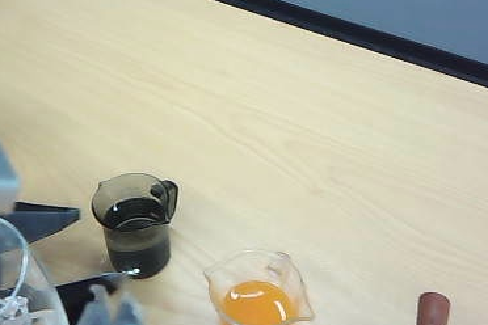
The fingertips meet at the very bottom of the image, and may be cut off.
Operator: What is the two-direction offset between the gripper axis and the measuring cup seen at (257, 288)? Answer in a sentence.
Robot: The gripper should go 0.063 m right and 0.246 m down.
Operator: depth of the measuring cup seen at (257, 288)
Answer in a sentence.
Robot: It's about 0.399 m away.
